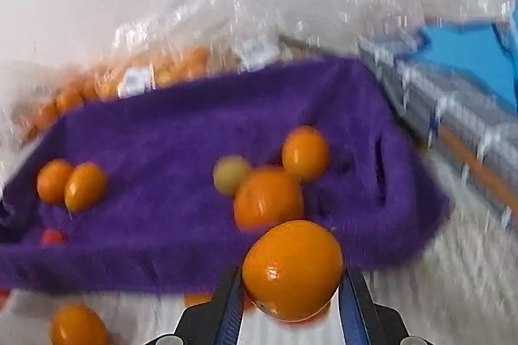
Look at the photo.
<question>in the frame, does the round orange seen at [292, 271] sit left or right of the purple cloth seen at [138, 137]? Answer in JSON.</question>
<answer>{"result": "right"}</answer>
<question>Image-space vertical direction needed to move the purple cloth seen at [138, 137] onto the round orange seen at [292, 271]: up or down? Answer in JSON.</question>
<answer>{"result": "down"}</answer>
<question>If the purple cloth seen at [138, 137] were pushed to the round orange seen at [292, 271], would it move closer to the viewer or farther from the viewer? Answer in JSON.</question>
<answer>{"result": "closer"}</answer>
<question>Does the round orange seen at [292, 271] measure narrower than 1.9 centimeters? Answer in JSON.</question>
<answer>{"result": false}</answer>
